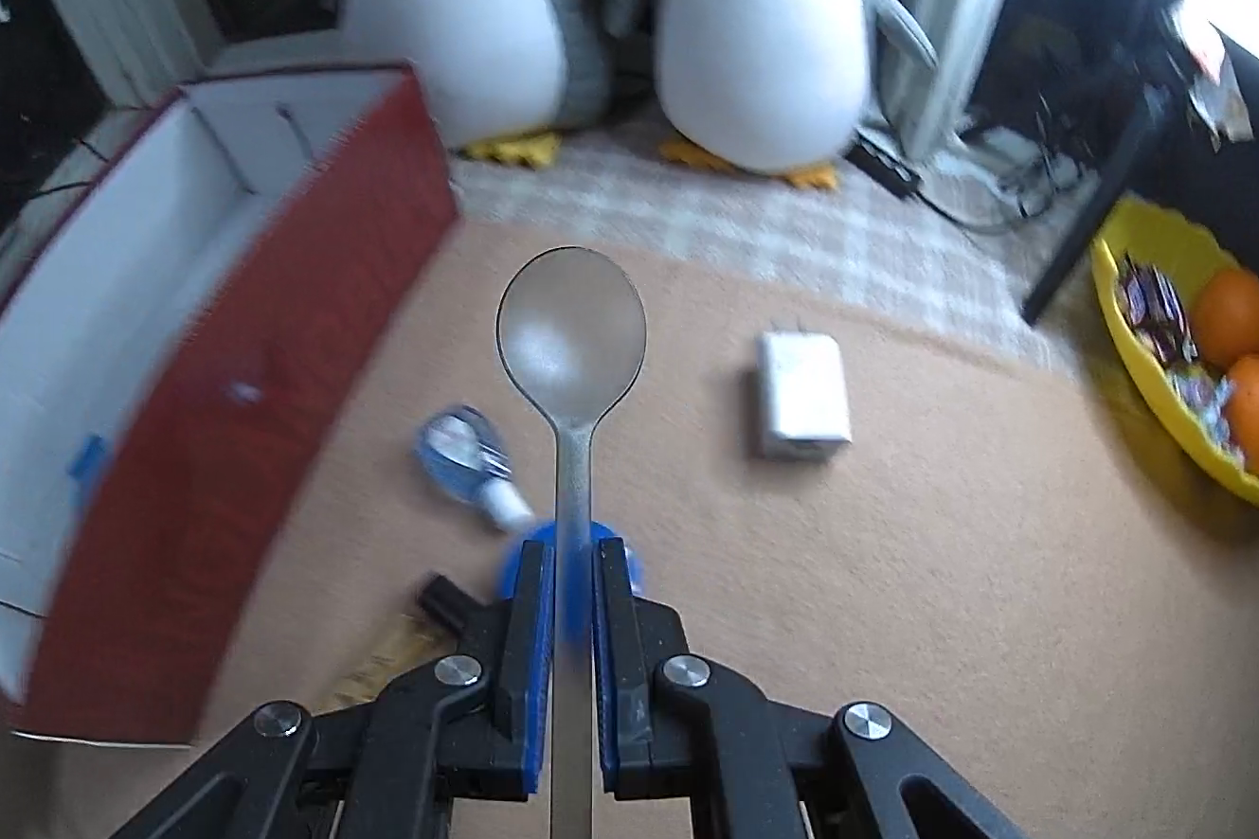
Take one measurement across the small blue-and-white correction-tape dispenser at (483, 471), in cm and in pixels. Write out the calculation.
Physical size ≈ 3.1 cm
Opposite edges: (441, 492), (508, 460)
Size in pixels = √((508 - 441)² + (492 - 460)²) = 74 px
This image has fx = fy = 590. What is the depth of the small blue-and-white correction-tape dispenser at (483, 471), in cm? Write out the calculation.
Distance from the camera = focal length · physical size / size in pixels = 590 · 3.1 / 74 = 24.7 cm
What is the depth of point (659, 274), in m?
0.285
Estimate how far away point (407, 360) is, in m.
0.274
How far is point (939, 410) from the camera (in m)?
0.237
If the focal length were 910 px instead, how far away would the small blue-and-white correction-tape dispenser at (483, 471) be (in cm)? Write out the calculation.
Distance from the camera = focal length · physical size / size in pixels = 910 · 3.1 / 74 = 38.1 cm
